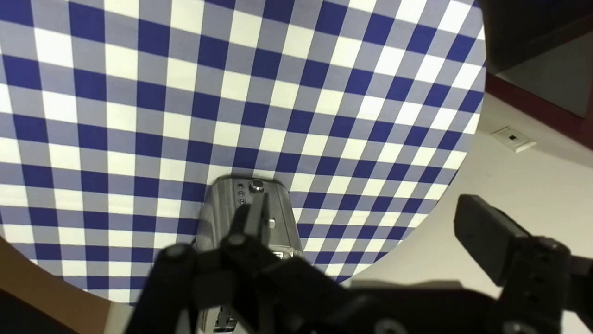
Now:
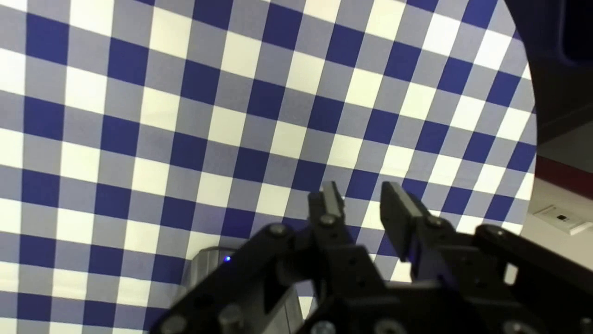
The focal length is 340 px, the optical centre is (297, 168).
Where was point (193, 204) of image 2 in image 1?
[210, 145]
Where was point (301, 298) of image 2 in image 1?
[294, 209]
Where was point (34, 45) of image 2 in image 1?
[77, 27]
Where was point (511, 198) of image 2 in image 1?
[459, 133]
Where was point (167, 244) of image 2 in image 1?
[192, 174]
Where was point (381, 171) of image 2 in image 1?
[358, 116]
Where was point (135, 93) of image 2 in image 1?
[161, 63]
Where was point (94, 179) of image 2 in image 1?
[133, 129]
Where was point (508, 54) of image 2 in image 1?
[468, 19]
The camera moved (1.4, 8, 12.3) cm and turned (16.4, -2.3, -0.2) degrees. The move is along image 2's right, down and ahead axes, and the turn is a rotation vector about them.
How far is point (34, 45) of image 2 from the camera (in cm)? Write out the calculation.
Same point in image 1: (77, 27)
Lens distortion: small
Without the rotation = (77, 27) rotated by (-16.4, 2.3, 0.2) degrees = (111, 133)
Parallax in y = 133 - 45 = 88 px
Pixels from centre = 133 - 168 = -35 px
Depth = (focal length * move down - pixels from centre * move ahead) / parallax = (340 * 8 - (-35) * 12.3) / 88 = (2720 - (-430.5)) / 88 = 3150.5 / 88 = 35.8 cm
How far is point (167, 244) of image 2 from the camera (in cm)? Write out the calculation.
Same point in image 1: (192, 174)
Lens distortion: small
Without the rotation = (192, 174) rotated by (-16.4, 2.3, 0.2) degrees = (202, 274)
Parallax in x = 202 - 167 = 35 px
Pixels from centre = 202 - 297 = -95 px
Depth = (focal length * move right - pixels from centre * move ahead) / parallax = (340 * 1.4 - (-95) * 12.3) / 35 = (476 - (-1168.5)) / 35 = 1644.5 / 35 = 47.0 cm
